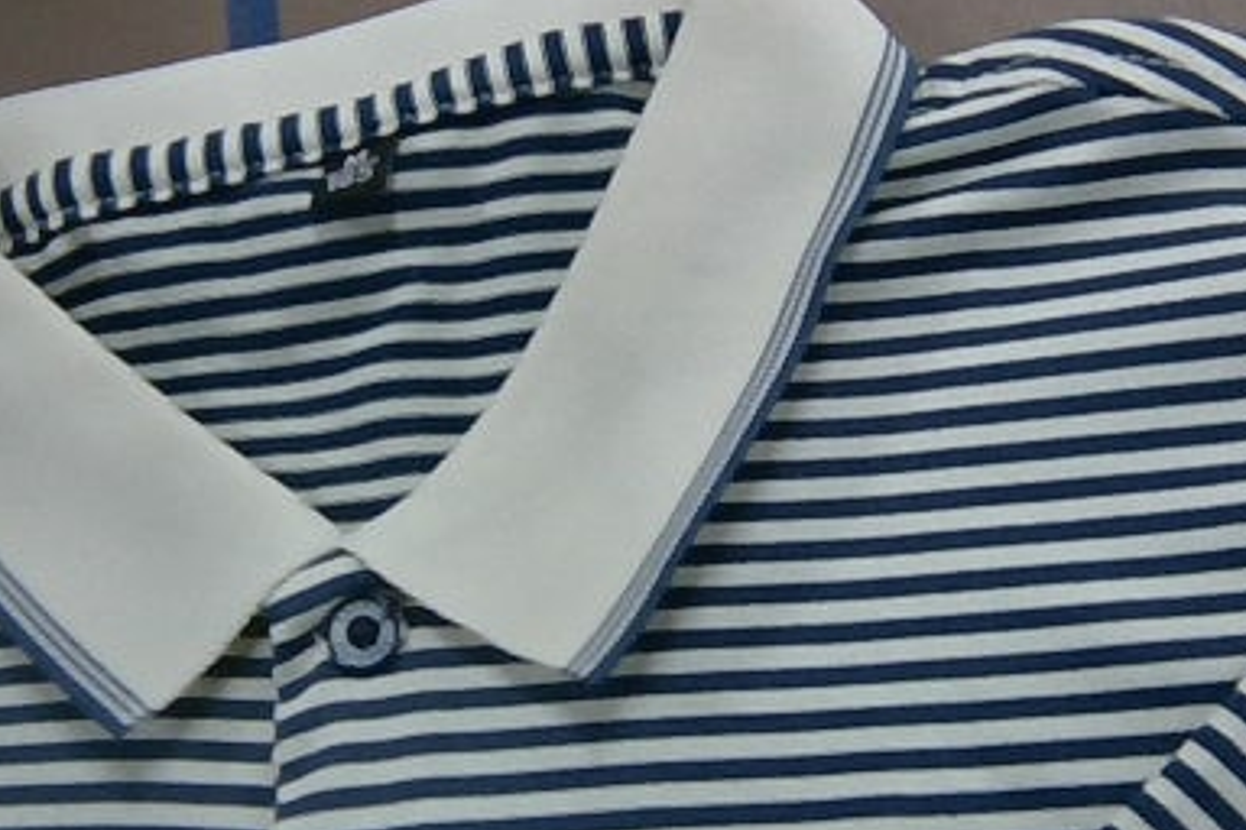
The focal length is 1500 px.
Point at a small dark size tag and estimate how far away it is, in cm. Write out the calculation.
Location: (355, 176)
Opposite edges: (314, 200), (389, 162)
Apparent span = sqrt((389 - 314)**2 + (200 - 162)**2) = 84 px
Actual span ~ 1.4 cm
Depth = focal length * actual span / apparent span = 1500 * 1.4 / 84 = 25.0 cm
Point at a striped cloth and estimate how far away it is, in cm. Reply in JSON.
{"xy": [1140, 792], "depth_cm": 19.7}
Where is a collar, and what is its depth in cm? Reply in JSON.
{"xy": [95, 517], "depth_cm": 23.5}
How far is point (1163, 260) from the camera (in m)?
0.221
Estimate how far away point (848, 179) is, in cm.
22.5
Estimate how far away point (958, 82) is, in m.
0.233
